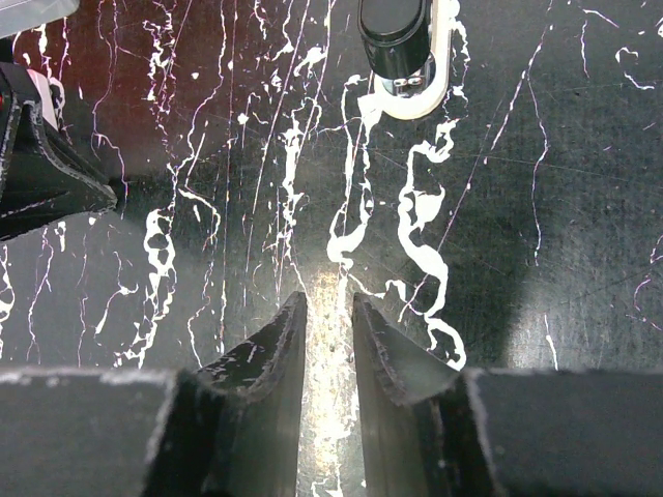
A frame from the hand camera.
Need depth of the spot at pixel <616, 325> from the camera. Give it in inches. 7.0 in
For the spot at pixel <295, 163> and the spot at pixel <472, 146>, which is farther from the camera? the spot at pixel <295, 163>
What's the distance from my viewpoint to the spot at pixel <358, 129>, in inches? 8.7 in
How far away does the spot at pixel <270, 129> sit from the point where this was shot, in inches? 9.4 in
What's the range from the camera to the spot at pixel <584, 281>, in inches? 7.2 in
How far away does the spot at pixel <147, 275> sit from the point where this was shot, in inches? 10.5 in
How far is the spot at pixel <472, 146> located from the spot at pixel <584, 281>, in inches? 3.2 in
